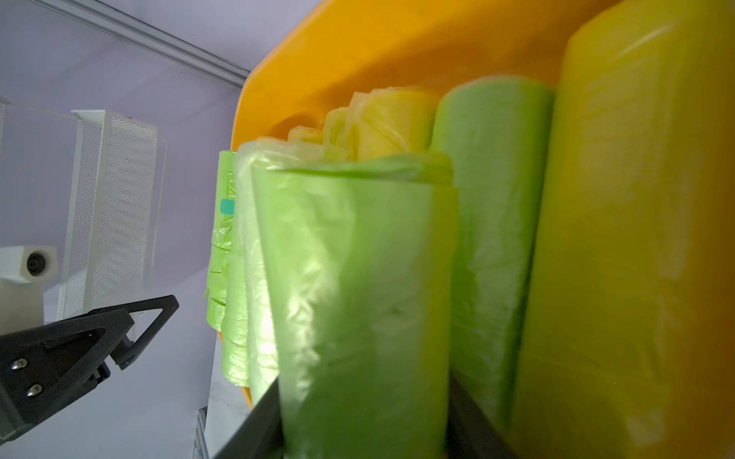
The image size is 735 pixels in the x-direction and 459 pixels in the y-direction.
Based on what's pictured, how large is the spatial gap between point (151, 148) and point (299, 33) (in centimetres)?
37.0

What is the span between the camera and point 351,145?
13.2 centimetres

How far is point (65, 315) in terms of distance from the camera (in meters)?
0.417

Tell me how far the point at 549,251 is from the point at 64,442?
31.44 inches

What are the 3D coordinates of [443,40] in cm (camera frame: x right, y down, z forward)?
(4.5, -9.6, 14.4)

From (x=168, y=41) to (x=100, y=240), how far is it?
35.6 cm

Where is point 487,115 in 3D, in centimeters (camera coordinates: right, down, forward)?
(4.5, -3.7, 9.3)

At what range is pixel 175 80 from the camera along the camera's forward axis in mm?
505

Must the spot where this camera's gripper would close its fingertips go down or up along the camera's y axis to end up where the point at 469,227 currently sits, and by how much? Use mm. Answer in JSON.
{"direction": "up", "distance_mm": 50}

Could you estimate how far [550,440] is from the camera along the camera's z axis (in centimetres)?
6.9

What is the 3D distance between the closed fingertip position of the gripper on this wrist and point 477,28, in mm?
159

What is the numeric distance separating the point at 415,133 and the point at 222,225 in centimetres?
14.8

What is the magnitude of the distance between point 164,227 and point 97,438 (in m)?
0.397

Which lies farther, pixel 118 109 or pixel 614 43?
pixel 118 109

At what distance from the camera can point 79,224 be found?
1.378 feet

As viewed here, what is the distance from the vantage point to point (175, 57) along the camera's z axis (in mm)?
490

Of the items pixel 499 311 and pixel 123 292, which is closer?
pixel 499 311

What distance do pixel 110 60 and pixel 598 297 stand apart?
0.691m

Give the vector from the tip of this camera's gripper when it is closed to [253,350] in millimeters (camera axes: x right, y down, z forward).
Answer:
(-53, 5, 28)

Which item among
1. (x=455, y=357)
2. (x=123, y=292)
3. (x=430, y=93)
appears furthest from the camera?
(x=123, y=292)

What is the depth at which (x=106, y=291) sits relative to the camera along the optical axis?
0.371 metres

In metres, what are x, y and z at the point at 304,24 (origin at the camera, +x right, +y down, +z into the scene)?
(-0.038, -0.121, 0.167)

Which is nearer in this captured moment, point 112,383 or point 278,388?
point 278,388

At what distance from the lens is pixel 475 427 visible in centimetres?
6.3

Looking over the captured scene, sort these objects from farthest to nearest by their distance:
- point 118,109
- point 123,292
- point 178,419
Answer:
1. point 178,419
2. point 118,109
3. point 123,292

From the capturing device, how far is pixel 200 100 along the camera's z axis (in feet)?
1.750

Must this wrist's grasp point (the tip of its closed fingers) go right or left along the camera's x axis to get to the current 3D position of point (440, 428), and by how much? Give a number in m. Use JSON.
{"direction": "right", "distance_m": 0.020}
